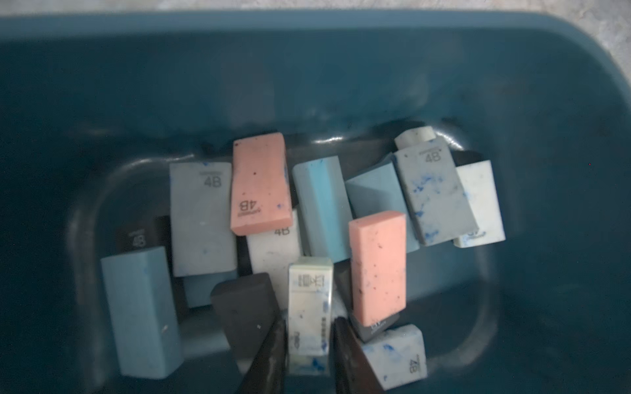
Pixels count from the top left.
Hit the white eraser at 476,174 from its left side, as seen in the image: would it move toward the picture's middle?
no
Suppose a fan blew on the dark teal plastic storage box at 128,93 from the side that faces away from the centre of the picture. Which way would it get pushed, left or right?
right
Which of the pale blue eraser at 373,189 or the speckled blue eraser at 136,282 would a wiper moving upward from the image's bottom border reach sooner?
the speckled blue eraser
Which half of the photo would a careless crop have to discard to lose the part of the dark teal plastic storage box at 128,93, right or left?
left
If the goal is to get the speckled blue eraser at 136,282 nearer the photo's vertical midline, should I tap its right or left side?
left
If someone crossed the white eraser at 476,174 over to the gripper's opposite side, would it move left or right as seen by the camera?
left
